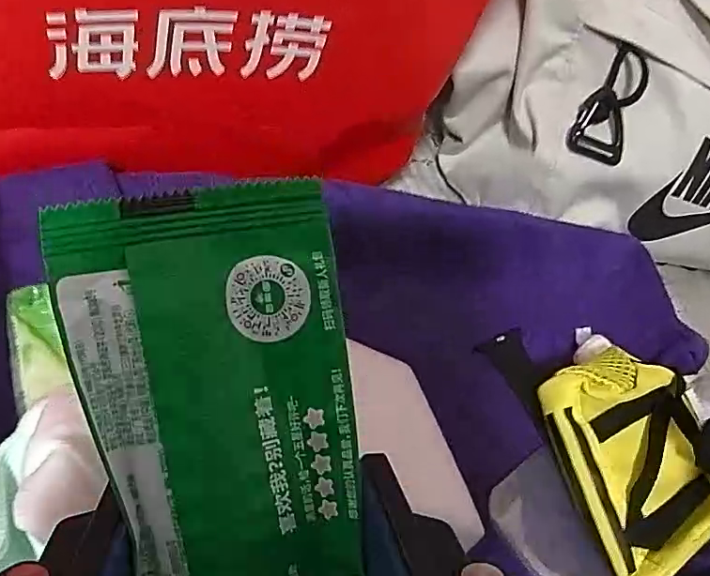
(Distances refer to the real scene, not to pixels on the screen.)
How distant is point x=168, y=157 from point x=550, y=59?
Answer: roughly 19.1 centimeters
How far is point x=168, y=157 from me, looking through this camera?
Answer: roughly 21.3 centimeters
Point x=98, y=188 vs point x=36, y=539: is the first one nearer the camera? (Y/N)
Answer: N
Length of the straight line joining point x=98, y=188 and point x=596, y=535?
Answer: roughly 24.0 centimeters
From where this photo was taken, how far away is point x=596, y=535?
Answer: roughly 20.9 centimeters
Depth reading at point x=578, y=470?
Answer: roughly 21.7 centimeters
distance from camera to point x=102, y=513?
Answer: roughly 8.5 centimeters
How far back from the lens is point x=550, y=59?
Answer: roughly 26.3 centimeters
